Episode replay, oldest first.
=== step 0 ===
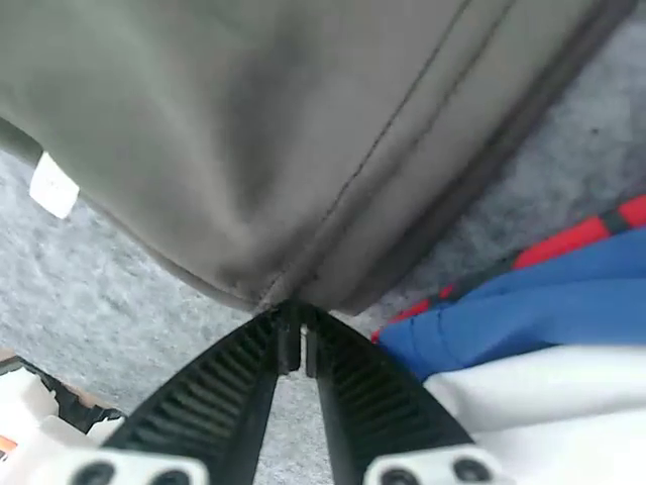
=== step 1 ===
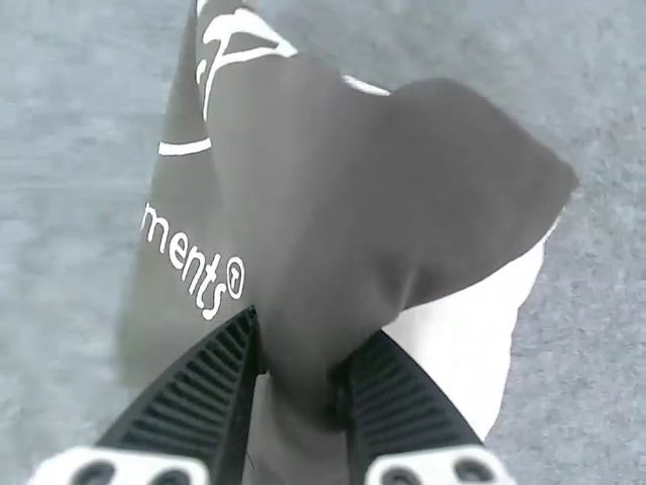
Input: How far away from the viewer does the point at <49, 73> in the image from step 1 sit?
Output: It's roughly 9.8 in from the lens.
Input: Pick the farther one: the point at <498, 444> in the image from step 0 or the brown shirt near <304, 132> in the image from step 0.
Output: The brown shirt near <304, 132> in the image from step 0, by depth.
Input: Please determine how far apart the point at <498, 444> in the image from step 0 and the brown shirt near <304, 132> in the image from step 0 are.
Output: Somewhere around 3.2 in.
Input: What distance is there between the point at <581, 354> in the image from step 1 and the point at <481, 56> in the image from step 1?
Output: Just about 7.9 in.
